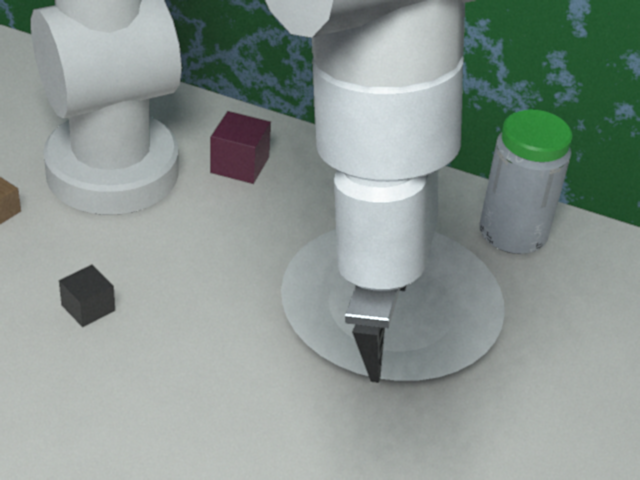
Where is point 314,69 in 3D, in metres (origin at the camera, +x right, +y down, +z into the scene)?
(-0.003, -0.082, 0.570)

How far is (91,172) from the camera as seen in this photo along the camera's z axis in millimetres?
1071

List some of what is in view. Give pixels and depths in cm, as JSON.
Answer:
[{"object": "jar", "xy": [525, 181], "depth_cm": 101.9}]

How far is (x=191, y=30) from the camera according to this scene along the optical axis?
164.3 cm

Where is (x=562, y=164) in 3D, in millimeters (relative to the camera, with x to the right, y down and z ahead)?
(208, -65, 1017)

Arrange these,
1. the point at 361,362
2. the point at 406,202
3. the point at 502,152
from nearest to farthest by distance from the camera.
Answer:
1. the point at 406,202
2. the point at 361,362
3. the point at 502,152

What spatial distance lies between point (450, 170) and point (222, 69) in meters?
0.59

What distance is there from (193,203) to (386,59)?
58.7cm

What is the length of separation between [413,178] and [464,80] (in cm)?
96.2

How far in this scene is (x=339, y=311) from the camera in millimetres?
1006

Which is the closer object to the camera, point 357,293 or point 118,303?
point 357,293

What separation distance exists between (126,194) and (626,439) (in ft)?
1.57

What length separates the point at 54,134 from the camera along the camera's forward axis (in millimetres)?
1108

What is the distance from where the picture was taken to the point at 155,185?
1079 mm

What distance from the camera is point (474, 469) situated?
0.90 m

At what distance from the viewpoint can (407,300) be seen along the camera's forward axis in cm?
102.1

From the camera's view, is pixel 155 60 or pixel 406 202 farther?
pixel 155 60

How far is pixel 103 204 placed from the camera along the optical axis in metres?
1.07
